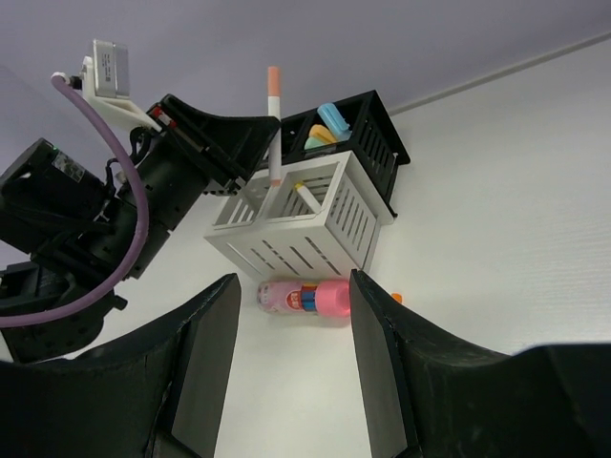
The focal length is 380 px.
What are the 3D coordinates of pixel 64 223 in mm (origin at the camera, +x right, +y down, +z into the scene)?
(-171, -6, 263)

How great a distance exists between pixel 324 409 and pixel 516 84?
509mm

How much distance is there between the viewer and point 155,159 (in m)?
0.307

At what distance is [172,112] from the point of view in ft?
0.987

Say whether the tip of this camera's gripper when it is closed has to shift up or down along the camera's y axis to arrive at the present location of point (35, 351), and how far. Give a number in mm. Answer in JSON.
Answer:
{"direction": "down", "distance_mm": 72}

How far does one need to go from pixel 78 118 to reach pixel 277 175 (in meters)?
0.714

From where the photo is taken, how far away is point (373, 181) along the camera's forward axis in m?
0.468

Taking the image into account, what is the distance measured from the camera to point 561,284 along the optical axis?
1.123 ft

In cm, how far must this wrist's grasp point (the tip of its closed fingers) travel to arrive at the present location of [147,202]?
19.9

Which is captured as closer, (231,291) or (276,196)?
(231,291)

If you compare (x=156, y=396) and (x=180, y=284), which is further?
(x=180, y=284)

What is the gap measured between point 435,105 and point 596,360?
2.087 feet

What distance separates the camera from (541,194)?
409mm

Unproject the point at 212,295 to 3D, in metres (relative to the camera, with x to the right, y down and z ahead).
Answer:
(-0.029, 0.019, 0.116)

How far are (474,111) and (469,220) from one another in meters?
0.205

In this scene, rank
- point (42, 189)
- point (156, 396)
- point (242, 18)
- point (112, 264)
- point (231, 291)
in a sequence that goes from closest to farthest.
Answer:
1. point (156, 396)
2. point (231, 291)
3. point (42, 189)
4. point (112, 264)
5. point (242, 18)

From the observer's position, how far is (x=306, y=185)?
18.45 inches

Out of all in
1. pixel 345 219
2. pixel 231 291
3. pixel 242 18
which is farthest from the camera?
pixel 242 18

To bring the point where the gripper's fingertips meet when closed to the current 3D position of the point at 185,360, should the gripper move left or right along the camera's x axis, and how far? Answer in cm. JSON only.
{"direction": "left", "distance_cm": 2.1}

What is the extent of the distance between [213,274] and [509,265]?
17.90 inches

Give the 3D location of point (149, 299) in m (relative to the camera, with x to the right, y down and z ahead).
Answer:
(-0.299, 0.127, 0.710)

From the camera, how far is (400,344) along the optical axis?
0.077 m

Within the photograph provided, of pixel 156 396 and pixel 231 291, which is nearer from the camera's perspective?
pixel 156 396

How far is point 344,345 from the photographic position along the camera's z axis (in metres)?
0.425

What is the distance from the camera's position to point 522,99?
510 millimetres

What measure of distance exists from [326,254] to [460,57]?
0.419m

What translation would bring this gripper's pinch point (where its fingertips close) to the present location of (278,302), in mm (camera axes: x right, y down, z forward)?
(-31, 69, 320)
